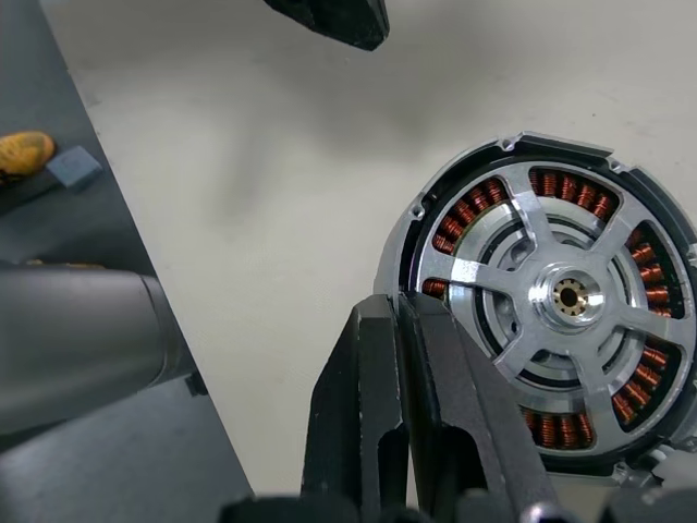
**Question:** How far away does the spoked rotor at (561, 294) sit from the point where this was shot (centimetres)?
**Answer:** approx. 10.1 cm

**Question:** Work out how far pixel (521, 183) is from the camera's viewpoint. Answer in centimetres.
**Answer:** approx. 10.7 cm

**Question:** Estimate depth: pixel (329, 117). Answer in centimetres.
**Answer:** approx. 15.9 cm

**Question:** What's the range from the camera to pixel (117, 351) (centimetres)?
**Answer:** approx. 25.8 cm

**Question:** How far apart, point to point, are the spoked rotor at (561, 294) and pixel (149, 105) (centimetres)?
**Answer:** approx. 15.0 cm

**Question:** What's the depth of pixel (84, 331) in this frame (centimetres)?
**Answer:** approx. 24.3 cm

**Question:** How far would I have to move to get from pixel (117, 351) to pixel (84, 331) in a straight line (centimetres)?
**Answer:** approx. 2.3 cm

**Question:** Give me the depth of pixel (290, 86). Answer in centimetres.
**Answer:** approx. 16.1 cm

